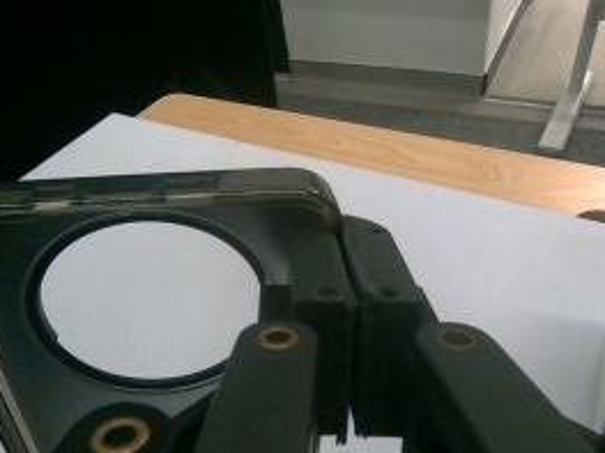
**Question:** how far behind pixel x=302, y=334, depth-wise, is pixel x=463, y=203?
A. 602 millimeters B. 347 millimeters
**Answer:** B

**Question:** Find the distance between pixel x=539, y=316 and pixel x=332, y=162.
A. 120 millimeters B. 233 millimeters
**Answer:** B

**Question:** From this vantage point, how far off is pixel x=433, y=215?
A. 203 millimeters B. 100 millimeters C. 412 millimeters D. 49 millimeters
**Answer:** C

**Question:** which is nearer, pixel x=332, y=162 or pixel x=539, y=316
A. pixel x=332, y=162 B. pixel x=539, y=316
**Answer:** B

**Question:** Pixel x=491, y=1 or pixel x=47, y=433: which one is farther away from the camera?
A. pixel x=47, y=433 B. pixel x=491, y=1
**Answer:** B

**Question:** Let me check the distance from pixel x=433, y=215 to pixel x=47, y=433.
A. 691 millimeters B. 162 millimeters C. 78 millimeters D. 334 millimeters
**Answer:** D

